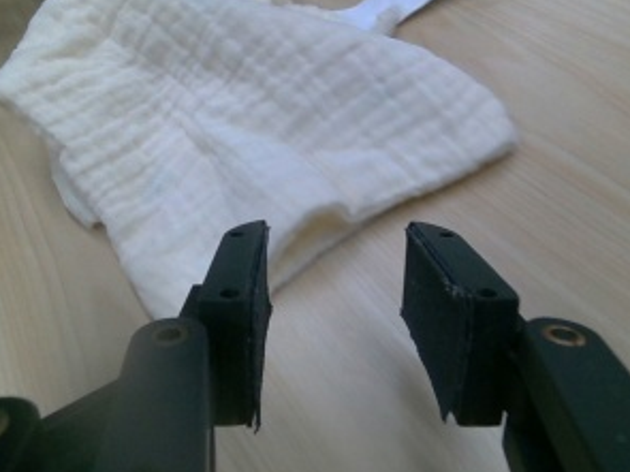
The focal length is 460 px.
depth of the point at 302,169 relative to the point at 532,295, how much more
Round it. -> About 2 cm.
What's farther from the viewpoint: the cloth at 261,103 or the point at 626,189? -> The cloth at 261,103.
What is the depth value of the point at 30,370? Round it. -> About 15 cm.
